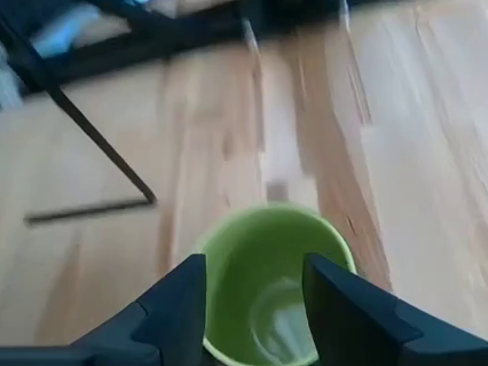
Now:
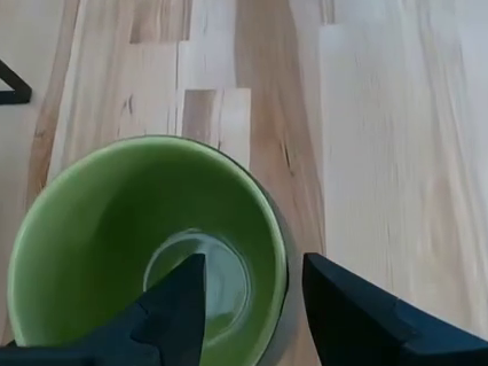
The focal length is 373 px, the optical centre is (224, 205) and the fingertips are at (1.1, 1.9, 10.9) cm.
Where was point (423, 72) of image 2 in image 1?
[448, 150]
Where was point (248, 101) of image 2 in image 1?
[314, 186]
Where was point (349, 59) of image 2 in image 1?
[387, 147]
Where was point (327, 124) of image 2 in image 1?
[378, 196]
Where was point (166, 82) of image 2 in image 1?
[251, 180]
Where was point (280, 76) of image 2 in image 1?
[335, 166]
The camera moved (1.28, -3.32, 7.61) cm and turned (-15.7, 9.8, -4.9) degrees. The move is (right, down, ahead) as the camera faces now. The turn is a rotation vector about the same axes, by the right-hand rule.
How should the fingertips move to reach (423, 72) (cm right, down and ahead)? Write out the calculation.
Match in image 1: (448, 150)
Lens distortion: small
Without the rotation = (448, 150) rotated by (15.7, -9.8, 4.9) degrees = (389, 65)
Shift in x = 389 - 423 = -34 px
Pixels from centre = 389 - 224 = 165 px
Depth = (focal length * move right - pixels from centre * move ahead) / shift = (373 * 1.28 - 165 * 7.61) / (-34) = (477.44 - 1255.65) / (-34) = -778.21 / (-34) = 22.9 cm
Right of the camera ≈ 12.3 cm
Down from the camera ≈ -8.3 cm
Offset = (right, down, depth) - fingertips = (12.3, -8.3, 22.9) - (1.1, 1.9, 10.9) = (11.2, -10.2, 12.0) cm
Would closing now pinch that exact spot? no
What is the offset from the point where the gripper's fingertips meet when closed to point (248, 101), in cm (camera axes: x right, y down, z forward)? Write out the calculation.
Match in image 1: (314, 186)
Lens distortion: small
Without the rotation = (314, 186) rotated by (15.7, -9.8, 4.9) degrees = (257, 87)
Shift in y = 87 - 101 = -14 px
Pixels from centre = 87 - 205 = -118 px
Depth = (focal length * move down - pixels from centre * move ahead) / shift = (373 * (-3.32) - (-118) * 7.61) / (-14) = (-1238.36 - (-897.98)) / (-14) = -340.38 / (-14) = 24.3 cm
Right of the camera = (x - centre x) * depth / focal length = (248 - 224) * 24.3 / 373 = 1.6 cm
Down from the camera = (y - centre y) * depth / focal length = (101 - 205) * 24.3 / 373 = -6.8 cm
Offset = (right, down, depth) - fingertips = (1.6, -6.8, 24.3) - (1.1, 1.9, 10.9) = (0.5, -8.7, 13.4) cm
Would closing now pinch that exact spot? no
